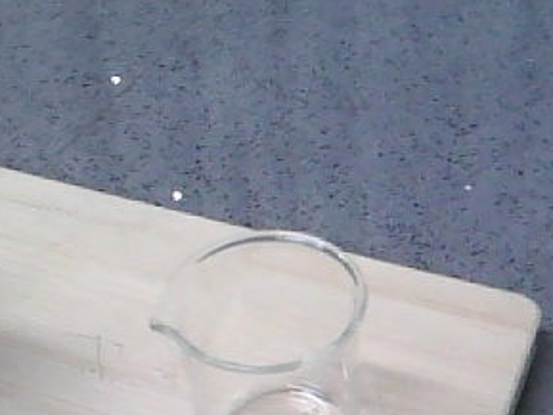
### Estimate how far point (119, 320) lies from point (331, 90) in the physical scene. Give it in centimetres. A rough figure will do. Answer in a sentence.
It comes to 19 centimetres.

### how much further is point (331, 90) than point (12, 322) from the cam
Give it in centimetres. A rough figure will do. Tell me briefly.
Estimated 14 centimetres.

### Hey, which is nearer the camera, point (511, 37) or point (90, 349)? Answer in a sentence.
Point (90, 349) is closer.

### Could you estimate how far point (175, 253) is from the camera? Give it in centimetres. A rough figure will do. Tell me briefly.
Around 33 centimetres.

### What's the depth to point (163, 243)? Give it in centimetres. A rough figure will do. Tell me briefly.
Depth: 34 centimetres.

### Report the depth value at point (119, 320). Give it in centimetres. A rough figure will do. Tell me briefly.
31 centimetres or so.

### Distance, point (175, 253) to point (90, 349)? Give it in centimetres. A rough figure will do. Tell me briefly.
Somewhere around 5 centimetres.

